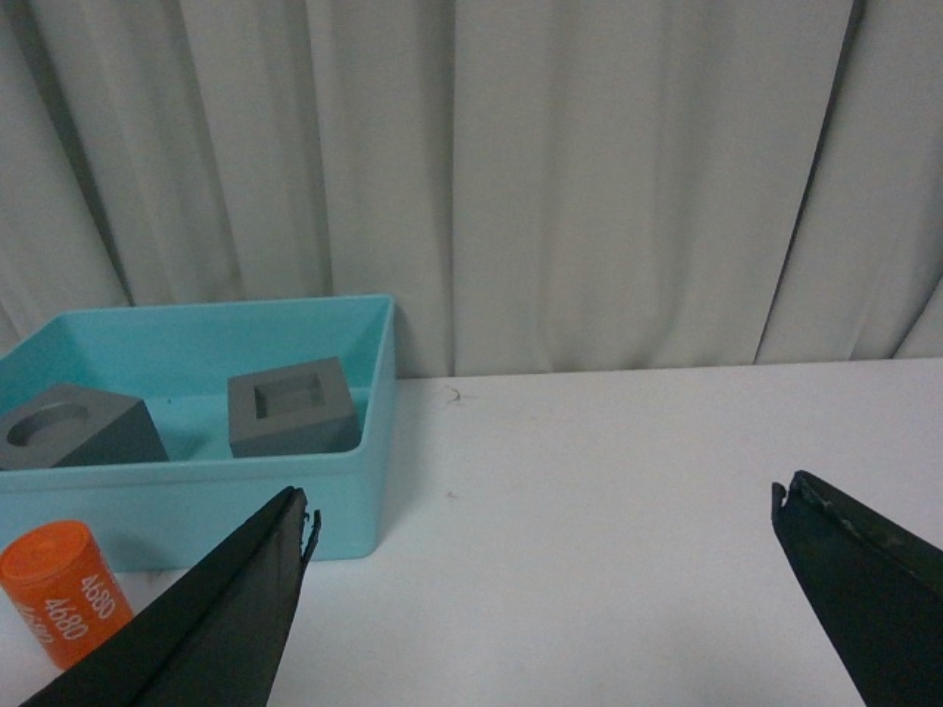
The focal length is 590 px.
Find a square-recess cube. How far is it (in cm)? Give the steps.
Location: (289, 408)
Endpoints: (229, 412), (352, 403)
Size in pixels = sqrt((352 - 229)^2 + (412 - 403)^2) = 123 px
Physical size: about 9.0 cm
Depth = focal length * physical size / size in pixels = 590 * 9.0 / 123 = 43.2 cm
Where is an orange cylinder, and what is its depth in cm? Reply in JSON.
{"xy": [64, 589], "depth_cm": 31.7}
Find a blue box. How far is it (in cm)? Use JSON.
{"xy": [155, 516], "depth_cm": 37.7}
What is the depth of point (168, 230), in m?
0.513
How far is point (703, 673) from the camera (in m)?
0.340
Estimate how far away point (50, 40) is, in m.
0.457
